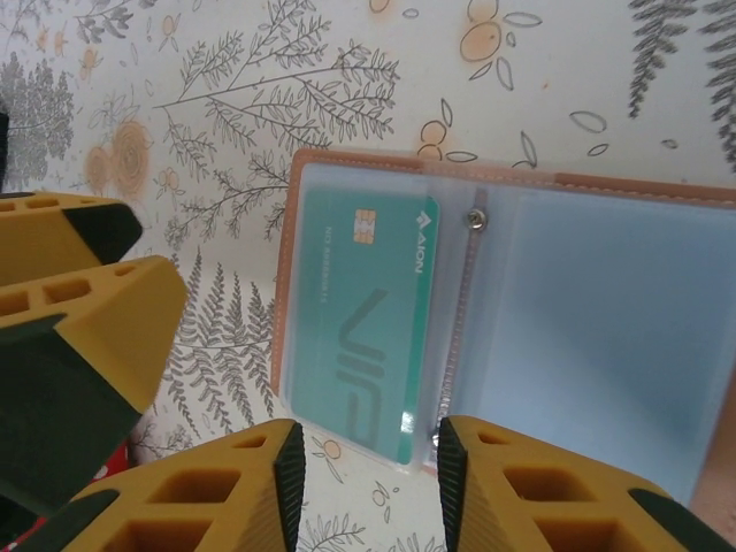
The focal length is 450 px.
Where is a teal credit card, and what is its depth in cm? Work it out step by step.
Position in the image: (369, 244)
Edges: (346, 437), (372, 193)
Apparent size = sqrt((372 - 346)**2 + (437 - 193)**2) = 245 px
Actual size ~ 8.7 cm
Distance from the camera = focal length * actual size / apparent size = 450 * 8.7 / 245 = 16.0 cm
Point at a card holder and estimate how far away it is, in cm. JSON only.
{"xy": [581, 327], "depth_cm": 11.9}
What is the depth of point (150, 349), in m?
0.12
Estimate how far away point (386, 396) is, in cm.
15.2
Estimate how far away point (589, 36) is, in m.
0.12
